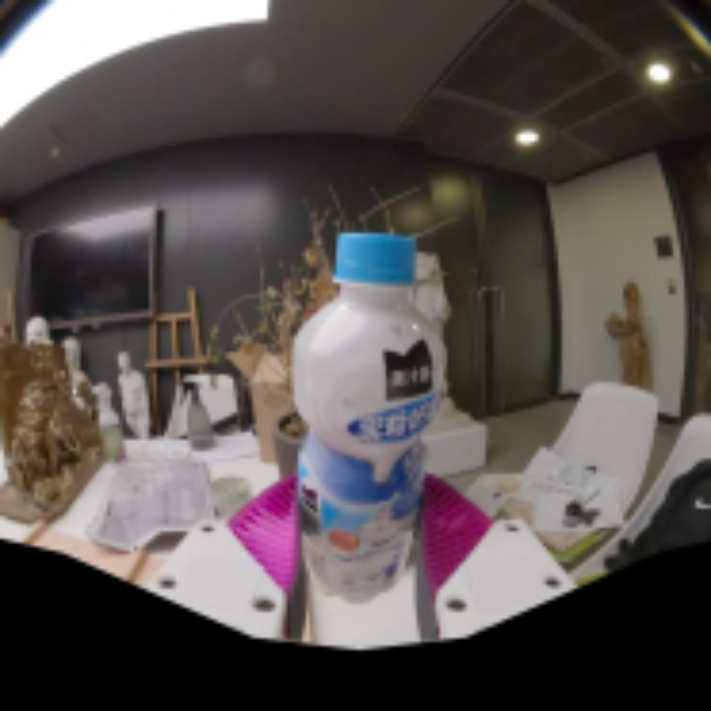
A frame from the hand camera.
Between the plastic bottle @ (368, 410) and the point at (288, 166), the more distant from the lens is the point at (288, 166).
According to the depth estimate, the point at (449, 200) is 2.95 m from the camera.
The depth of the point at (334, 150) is 2.47 m.
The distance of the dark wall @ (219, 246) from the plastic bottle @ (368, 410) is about 2.61 m.
